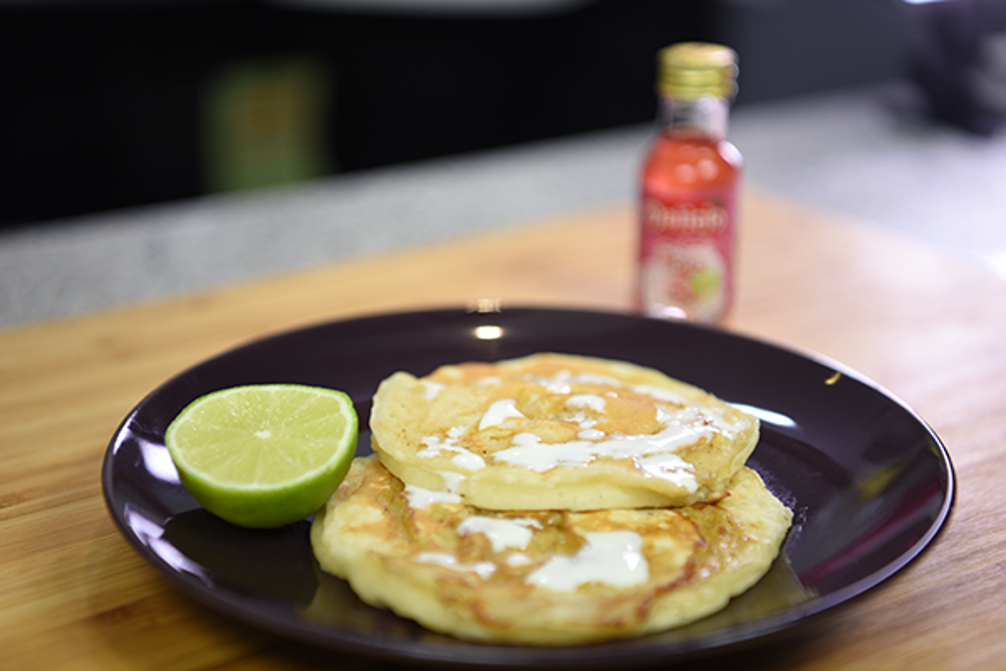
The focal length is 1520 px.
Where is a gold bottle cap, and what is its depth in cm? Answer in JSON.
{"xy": [696, 71], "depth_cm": 51.9}
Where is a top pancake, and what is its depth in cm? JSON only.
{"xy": [559, 435], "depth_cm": 42.8}
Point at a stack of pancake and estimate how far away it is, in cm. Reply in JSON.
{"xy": [550, 502], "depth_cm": 40.4}
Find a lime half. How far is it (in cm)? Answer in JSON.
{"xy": [264, 452], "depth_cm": 40.9}
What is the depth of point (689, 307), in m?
0.559
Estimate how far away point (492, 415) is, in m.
0.444
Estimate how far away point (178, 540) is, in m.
0.396
